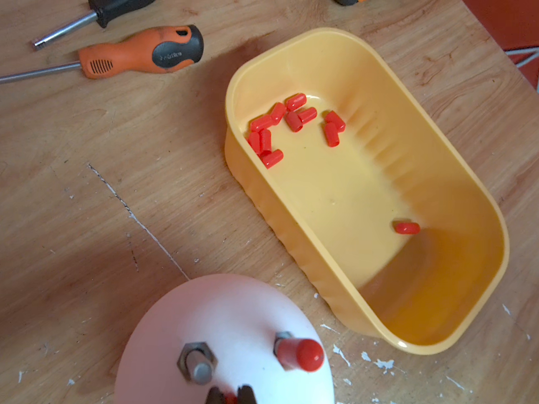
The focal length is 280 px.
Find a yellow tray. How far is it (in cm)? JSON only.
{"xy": [279, 225], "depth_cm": 23.4}
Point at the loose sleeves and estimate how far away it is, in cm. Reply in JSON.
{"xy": [295, 115], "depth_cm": 28.2}
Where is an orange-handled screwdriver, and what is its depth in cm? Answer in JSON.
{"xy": [140, 52], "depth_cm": 24.7}
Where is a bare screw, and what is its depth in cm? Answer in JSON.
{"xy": [199, 370], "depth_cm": 10.3}
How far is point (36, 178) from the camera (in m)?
0.225
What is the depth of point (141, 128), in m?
0.255
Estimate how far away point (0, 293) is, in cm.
20.0
